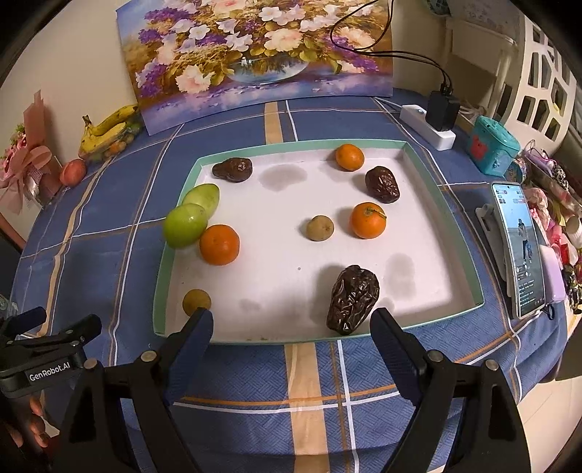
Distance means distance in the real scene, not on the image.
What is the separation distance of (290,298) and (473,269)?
17.6 cm

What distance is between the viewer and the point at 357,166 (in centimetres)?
25.2

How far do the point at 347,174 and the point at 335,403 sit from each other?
0.817 feet

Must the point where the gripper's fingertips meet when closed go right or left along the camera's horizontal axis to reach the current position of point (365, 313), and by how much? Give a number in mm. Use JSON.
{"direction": "right", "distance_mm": 57}

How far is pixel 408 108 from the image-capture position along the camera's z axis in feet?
1.04

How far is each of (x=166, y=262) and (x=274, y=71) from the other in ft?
1.38

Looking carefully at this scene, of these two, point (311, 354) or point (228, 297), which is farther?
point (228, 297)

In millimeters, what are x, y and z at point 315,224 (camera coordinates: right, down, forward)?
(24, -24, 207)

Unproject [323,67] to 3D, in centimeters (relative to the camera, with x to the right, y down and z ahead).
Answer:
(7.1, -38.3, 34.7)

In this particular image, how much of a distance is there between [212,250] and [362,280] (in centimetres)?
12.9

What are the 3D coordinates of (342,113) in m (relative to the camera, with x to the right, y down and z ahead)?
(0.096, -0.252, 0.349)

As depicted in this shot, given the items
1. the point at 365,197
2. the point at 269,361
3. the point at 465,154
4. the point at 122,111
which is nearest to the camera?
the point at 269,361

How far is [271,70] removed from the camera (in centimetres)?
34.8

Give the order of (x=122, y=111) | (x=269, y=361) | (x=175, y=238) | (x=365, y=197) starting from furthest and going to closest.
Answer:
(x=122, y=111) → (x=365, y=197) → (x=175, y=238) → (x=269, y=361)

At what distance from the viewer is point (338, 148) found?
10.15 inches

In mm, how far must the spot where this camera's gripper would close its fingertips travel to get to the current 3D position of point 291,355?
64

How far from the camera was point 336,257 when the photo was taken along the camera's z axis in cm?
20.6

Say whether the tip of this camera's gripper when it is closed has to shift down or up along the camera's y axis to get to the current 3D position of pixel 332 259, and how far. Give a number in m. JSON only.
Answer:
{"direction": "up", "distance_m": 0.028}

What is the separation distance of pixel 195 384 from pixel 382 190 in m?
0.27

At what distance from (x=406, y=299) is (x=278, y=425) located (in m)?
0.15

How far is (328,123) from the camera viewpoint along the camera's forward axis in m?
0.33

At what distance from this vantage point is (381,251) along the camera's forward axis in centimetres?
20.4

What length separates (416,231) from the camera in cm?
21.2

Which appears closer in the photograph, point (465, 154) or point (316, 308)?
point (316, 308)

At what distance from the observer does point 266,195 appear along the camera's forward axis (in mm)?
255

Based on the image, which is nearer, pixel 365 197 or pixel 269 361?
pixel 269 361

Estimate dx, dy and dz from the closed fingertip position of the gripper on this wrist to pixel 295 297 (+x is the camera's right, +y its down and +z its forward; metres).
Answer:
(0.004, 0.005, 0.063)
